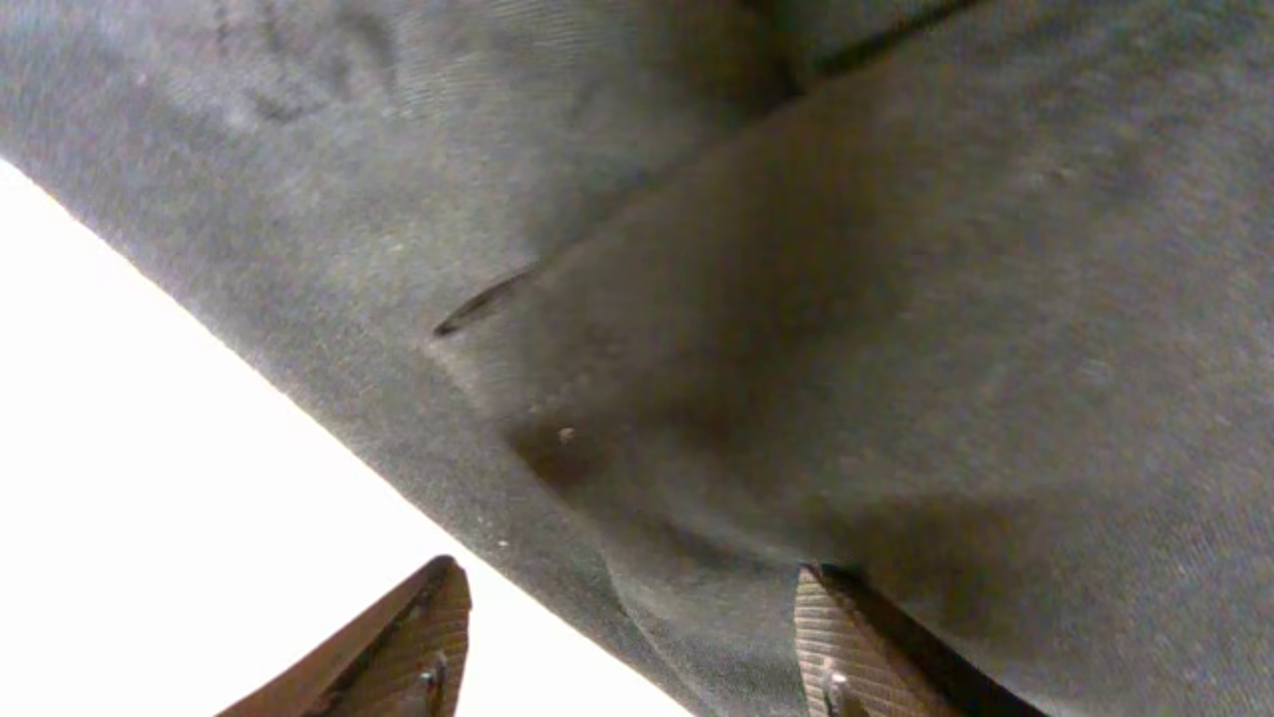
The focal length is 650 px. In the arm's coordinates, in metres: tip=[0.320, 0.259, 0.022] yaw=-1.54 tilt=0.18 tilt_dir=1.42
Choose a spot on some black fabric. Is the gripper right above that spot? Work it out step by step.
Black fabric: pixel (868, 347)
Where the gripper would land: (651, 508)
Gap right in the picture ≈ 0.032 m
Gap up in the picture ≈ 0.032 m
Picture right, in the arm's axes = (cos(yaw), sin(yaw)) = (cos(-1.54), sin(-1.54)) = (0.031, -1.000)
Picture up, in the arm's axes = (-sin(yaw), cos(yaw)) = (1.000, 0.031)
Move = gap right × picture right + gap up × picture up = 0.032 × (0.031, -1.000) + 0.032 × (1.000, 0.031) = (0.033, -0.031) m
Target = tip + move = (0.320, 0.259) + (0.033, -0.031) = (0.353, 0.228) m
Length of the move = √(0.033² + (-0.031)²) = 0.045 m
Lined up (within 0.02 m)? 0.045 ≥ 0.02, so no
